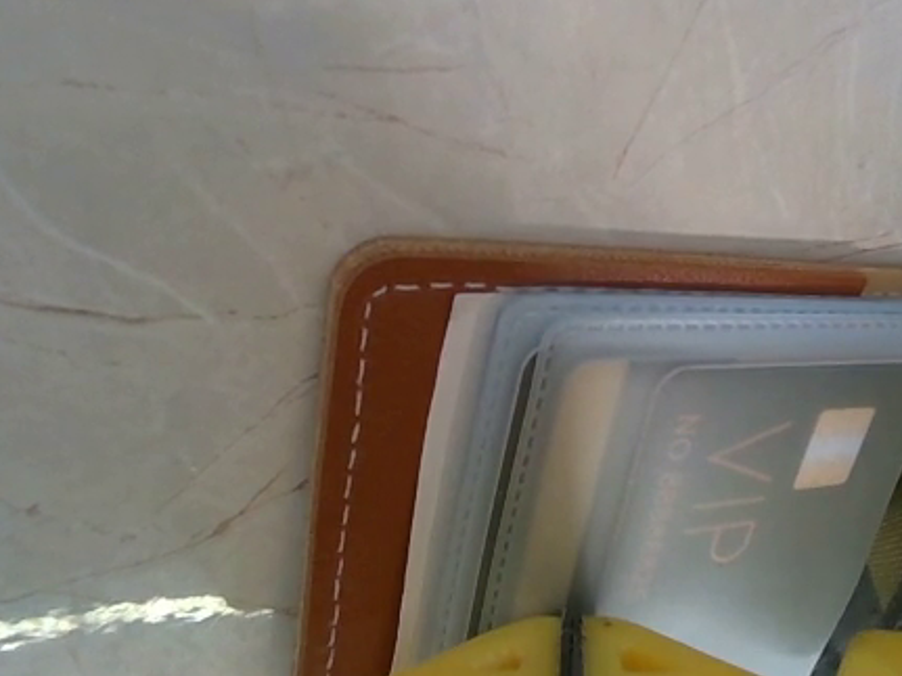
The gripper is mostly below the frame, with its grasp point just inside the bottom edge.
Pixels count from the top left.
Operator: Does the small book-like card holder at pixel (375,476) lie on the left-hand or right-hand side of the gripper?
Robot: Left.
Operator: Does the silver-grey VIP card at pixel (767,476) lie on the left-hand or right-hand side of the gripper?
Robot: Right.
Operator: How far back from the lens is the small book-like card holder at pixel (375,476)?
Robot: 77 mm.
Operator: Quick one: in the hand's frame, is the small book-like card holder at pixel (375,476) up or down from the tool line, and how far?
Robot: Up 28 mm.
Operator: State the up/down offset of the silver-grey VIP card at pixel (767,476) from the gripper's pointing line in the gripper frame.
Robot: Up 15 mm.
